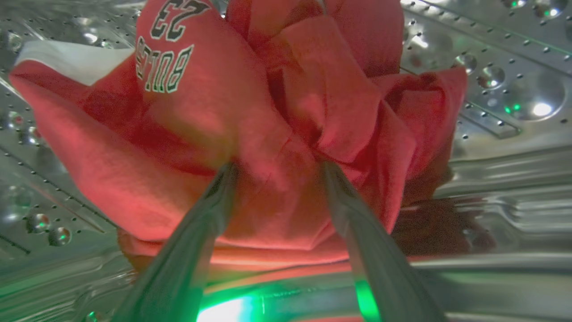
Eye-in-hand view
The distance between the camera and the surface at (464, 301) comes out to 21 cm.
In this image, the depth of the surface at (502, 307) is roughly 20 cm.
The z-distance from the camera to the surface at (506, 289) is 21 cm.
